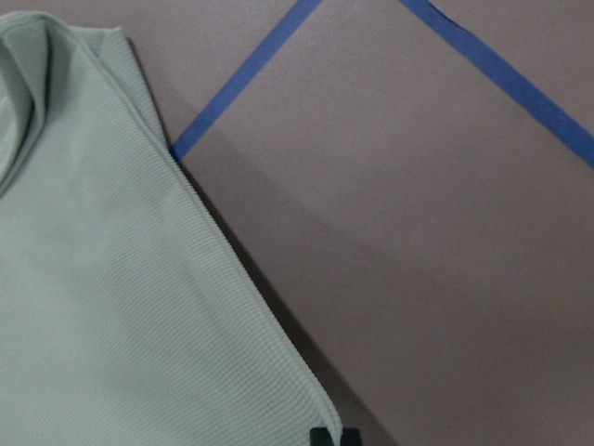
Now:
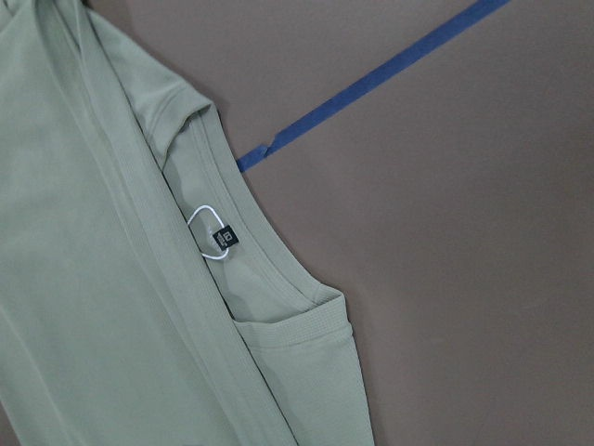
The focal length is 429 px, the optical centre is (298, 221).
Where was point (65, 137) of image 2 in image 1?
out of view
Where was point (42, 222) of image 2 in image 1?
out of view
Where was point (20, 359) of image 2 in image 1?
out of view
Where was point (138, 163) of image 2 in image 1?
out of view
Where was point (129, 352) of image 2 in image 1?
out of view
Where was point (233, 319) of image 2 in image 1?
out of view
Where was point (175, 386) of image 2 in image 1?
out of view
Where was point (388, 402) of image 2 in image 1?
out of view
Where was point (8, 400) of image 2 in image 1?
out of view
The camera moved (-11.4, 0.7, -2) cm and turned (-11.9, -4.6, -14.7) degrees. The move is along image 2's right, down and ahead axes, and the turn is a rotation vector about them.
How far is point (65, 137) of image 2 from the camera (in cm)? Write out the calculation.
Same point in image 1: out of view, so can't triangulate
Depth by eye ≈ 36.2 cm
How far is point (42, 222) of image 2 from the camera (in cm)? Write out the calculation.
Same point in image 1: out of view, so can't triangulate
Depth by eye ≈ 37.9 cm
